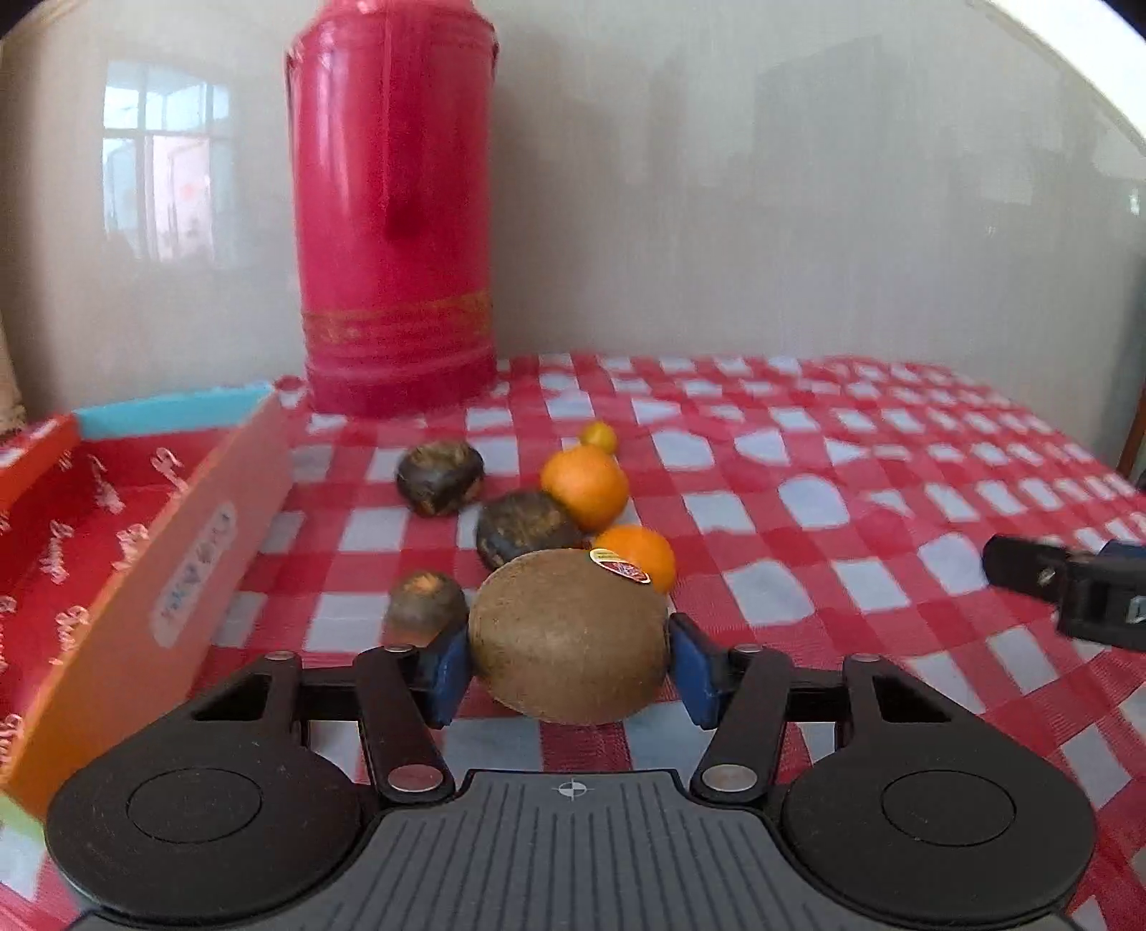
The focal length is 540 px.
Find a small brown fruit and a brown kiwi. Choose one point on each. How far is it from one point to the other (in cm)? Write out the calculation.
Small brown fruit: at (423, 606), depth ~ 16.9 cm
Brown kiwi: at (570, 634), depth ~ 12.1 cm
Difference across the image ~ 4.9 cm
Depth difference = 16.9 - 12.1 = 4.8 cm
Straight-line distance = sqrt(difference across the image**2 + depth difference**2) = sqrt(4.9**2 + 4.8**2) = 6.9 cm
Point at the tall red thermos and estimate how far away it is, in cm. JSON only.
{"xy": [395, 208], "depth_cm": 26.4}
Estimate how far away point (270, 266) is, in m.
0.41
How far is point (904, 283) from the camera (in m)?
0.49
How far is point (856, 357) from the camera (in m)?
0.53
